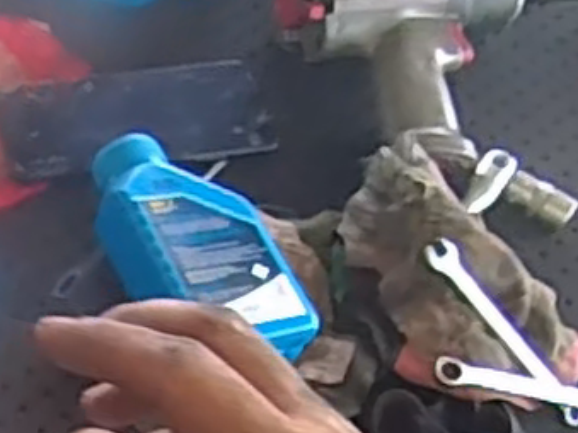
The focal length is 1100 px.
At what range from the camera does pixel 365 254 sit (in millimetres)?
629

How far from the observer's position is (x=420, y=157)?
643 millimetres

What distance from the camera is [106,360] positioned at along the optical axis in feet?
0.936

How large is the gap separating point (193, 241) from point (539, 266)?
23.2 cm

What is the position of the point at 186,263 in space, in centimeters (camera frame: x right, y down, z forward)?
(-5.0, 2.3, 54.8)

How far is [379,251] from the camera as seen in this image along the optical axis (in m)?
0.627

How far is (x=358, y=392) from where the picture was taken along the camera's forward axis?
0.569 meters

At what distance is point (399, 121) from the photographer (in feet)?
2.285

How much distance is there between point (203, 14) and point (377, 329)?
0.934ft

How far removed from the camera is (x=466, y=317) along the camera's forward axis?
1.970 ft

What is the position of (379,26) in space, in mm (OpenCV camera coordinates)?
(52, -116, 727)

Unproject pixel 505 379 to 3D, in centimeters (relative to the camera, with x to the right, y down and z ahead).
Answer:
(10.9, 8.6, 60.1)

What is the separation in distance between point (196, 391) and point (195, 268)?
0.274m

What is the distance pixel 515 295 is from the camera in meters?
0.618

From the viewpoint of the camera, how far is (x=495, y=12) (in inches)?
30.58

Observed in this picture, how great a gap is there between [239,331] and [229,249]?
0.259 metres

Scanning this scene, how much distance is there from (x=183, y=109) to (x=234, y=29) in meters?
0.126
